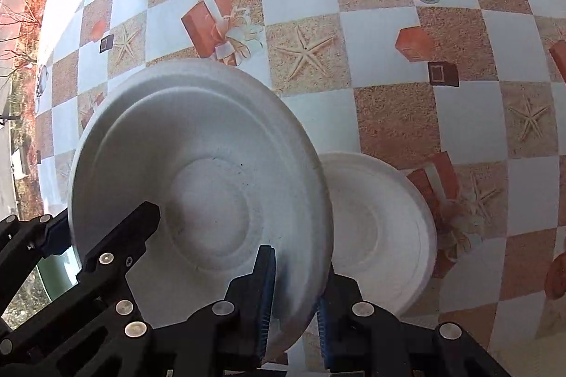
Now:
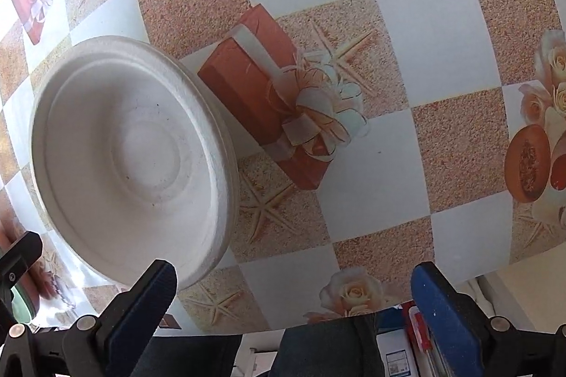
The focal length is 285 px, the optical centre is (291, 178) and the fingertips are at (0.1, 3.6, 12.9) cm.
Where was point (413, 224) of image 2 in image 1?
[487, 306]
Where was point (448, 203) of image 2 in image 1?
[509, 296]
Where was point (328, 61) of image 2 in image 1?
[473, 200]
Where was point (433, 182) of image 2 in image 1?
[505, 282]
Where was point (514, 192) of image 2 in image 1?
[547, 292]
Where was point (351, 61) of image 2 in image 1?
[485, 203]
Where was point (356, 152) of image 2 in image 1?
[471, 259]
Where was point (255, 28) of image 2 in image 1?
[439, 168]
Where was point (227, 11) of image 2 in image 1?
[424, 148]
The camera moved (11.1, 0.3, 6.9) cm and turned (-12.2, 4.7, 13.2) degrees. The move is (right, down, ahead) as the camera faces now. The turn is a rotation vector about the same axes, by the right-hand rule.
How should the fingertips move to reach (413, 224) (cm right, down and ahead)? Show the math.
Same point in image 1: (487, 306)
Lens distortion: too large to triangulate
Depth by eye ≈ 17.5 cm
Right of the camera ≈ 8.1 cm
Down from the camera ≈ 3.0 cm
Offset = (right, down, depth) − fingertips = (8.1, 3.0, 17.5) − (0.1, 3.6, 12.9) = (8.0, -0.6, 4.6) cm
Between the fingers? no
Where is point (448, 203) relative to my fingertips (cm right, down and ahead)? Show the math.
Same point in image 1: (509, 296)
Lens distortion: too large to triangulate
Depth by eye ≈ 16.6 cm
Right of the camera ≈ 10.2 cm
Down from the camera ≈ 1.7 cm
Offset = (right, down, depth) − fingertips = (10.2, 1.7, 16.6) − (0.1, 3.6, 12.9) = (10.1, -1.9, 3.7) cm
Between the fingers? no
